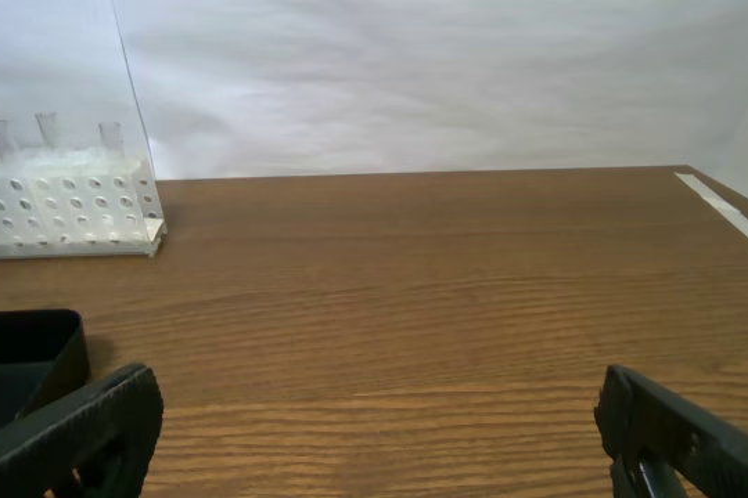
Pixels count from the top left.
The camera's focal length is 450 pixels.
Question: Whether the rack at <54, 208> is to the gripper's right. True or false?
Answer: False

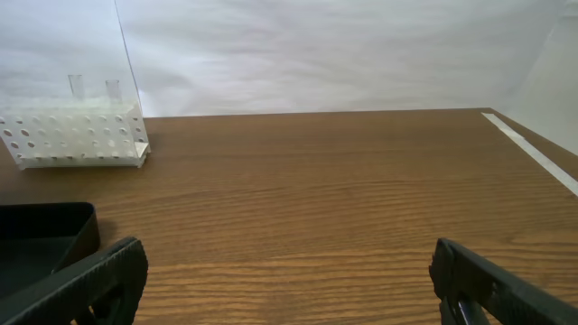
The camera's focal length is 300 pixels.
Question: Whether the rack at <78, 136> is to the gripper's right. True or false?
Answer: False

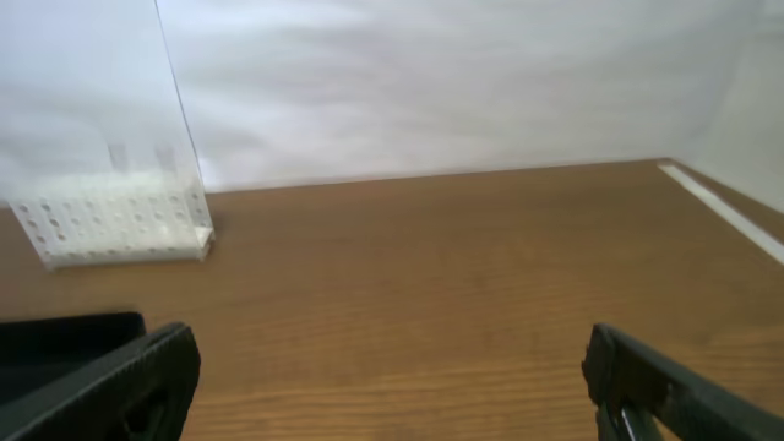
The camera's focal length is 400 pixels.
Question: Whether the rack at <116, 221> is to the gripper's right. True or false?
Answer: False

